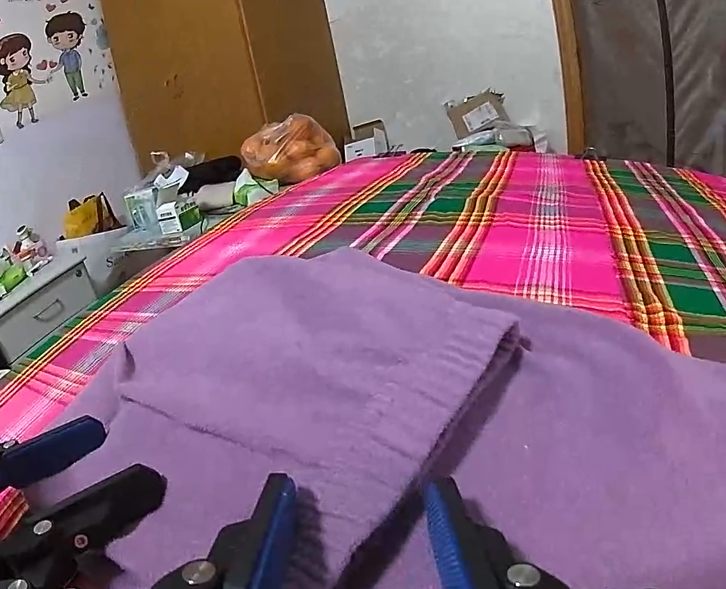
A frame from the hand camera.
Q: The spot at pixel (x=615, y=153) — depth?
A: 55.2 cm
B: 167.3 cm
C: 291.2 cm
D: 96.1 cm
A: B: 167.3 cm
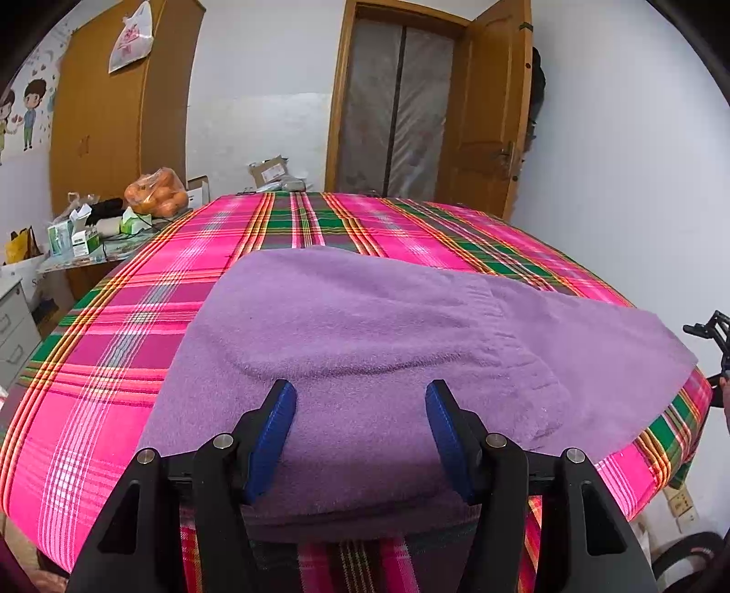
Q: The spot at pixel (x=206, y=97) — depth?
A: 242.8 cm
B: 117.5 cm
C: 56.9 cm
D: 27.5 cm
A: B: 117.5 cm
